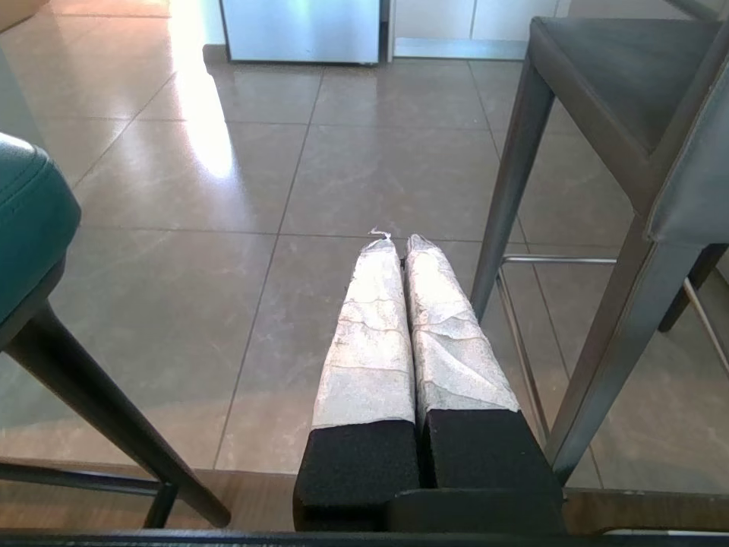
**Estimate how far from the lens the tiled floor at (324, 175) is.**
Somewhere near 141 cm.

**In this image, which is closer: the point at (685, 355) or the point at (392, 168)?**
The point at (685, 355) sits closer.

**So is the point at (543, 280) further from the camera than 300 cm, would you say? Yes or no?**
No

**Tell me: the point at (286, 298) or the point at (153, 53), which is nearer the camera?**
The point at (286, 298), by the look of it.

